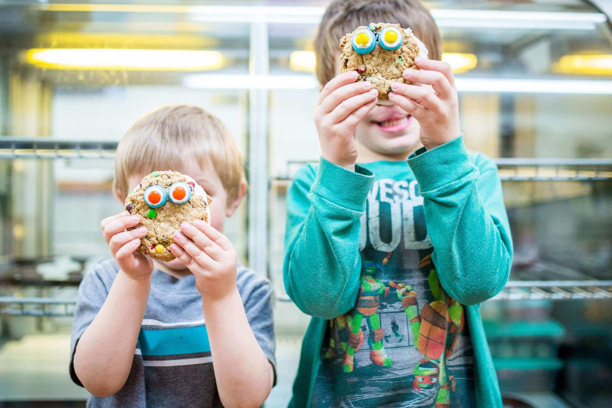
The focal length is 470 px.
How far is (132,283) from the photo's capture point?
718 mm

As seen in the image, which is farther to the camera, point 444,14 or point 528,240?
point 528,240

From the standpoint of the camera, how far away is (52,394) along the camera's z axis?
4.65 ft

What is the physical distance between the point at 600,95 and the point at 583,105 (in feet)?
0.28

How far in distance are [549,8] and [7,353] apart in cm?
195

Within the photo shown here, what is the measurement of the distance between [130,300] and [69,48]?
0.92 m

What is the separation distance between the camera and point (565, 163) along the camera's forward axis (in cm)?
128

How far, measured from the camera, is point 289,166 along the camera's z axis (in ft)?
4.30

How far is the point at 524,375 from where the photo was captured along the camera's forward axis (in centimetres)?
159

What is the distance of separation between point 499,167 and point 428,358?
781 mm

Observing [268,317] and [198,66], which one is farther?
[198,66]

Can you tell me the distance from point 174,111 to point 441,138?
0.51m

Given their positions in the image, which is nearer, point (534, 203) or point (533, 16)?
point (533, 16)

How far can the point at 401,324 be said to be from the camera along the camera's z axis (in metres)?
0.85

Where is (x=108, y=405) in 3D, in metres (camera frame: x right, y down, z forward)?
(-0.34, 0.35, 0.81)

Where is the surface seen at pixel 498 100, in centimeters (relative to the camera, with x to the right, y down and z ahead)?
(61, -33, 148)

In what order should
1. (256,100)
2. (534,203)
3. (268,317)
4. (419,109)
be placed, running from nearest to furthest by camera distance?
(419,109)
(268,317)
(256,100)
(534,203)

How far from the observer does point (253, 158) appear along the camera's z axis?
1191 millimetres

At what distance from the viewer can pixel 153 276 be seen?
0.89 meters

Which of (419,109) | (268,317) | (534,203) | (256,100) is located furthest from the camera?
(534,203)

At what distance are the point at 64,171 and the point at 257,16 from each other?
84 cm

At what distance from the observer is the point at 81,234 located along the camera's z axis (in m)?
1.56

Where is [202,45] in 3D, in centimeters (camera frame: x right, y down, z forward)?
(-30, -46, 134)
